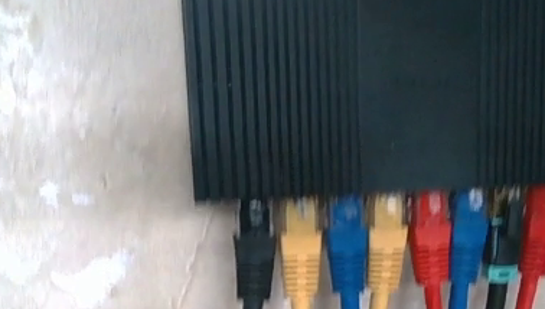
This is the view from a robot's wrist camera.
Seen from the camera, the point at column 273, row 80 lies at a depth of 186 mm.
From the viewpoint of this photo, the point at column 267, row 224 is 196 mm away.
The distance from the camera to the point at column 524, row 171 comes out to 196 mm.
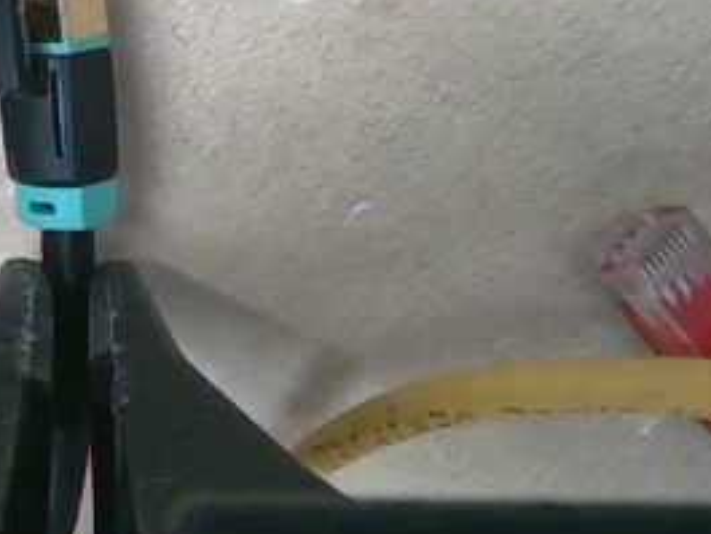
Seen from the camera, the point at column 1, row 25 lies at a depth of 123 mm.
From the viewpoint of this photo, the point at column 376, row 154 is 145 mm away.
The distance from the camera to the point at column 191, row 111 comes out to 143 mm.
